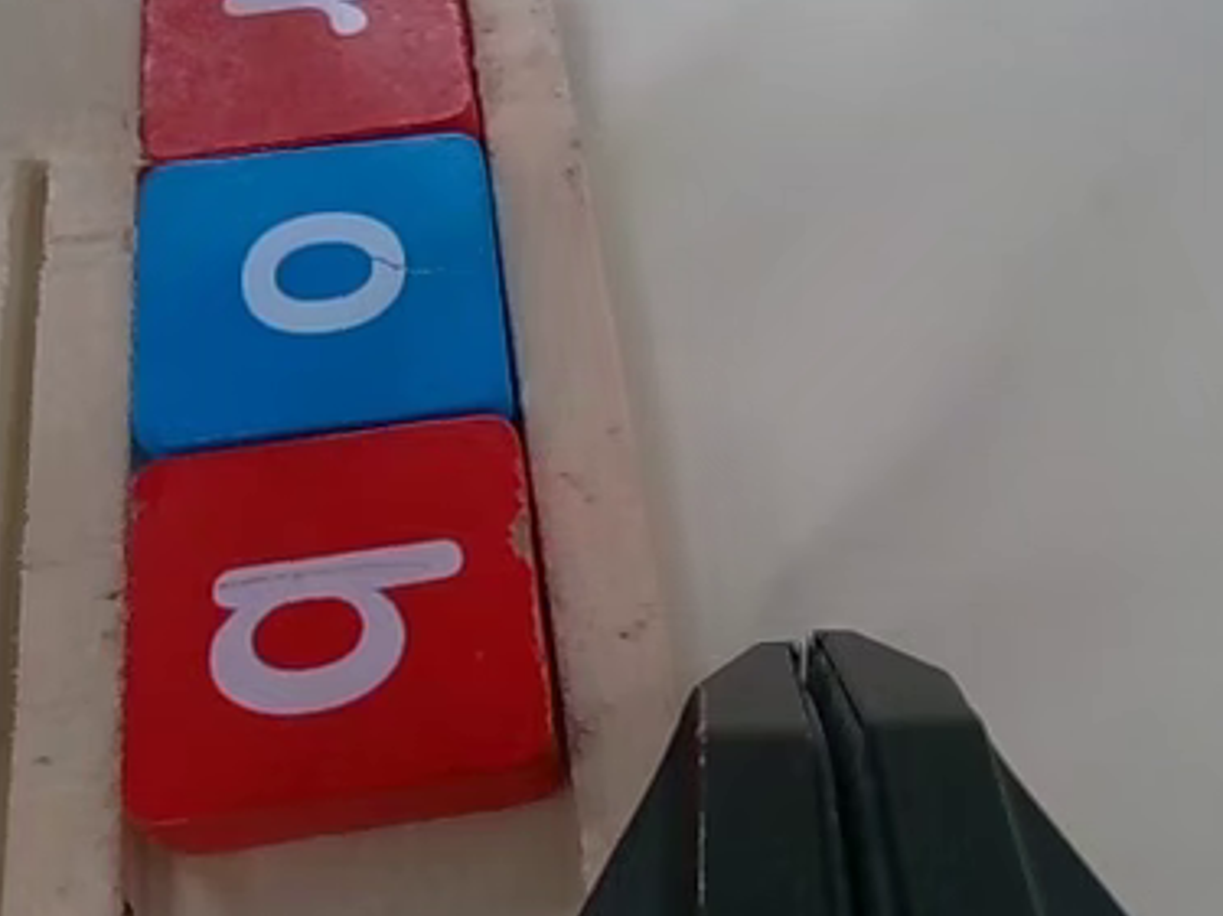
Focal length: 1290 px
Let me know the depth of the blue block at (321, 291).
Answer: I'd estimate 4.5 inches.
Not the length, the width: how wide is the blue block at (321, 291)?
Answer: Best guess: 1.3 inches.
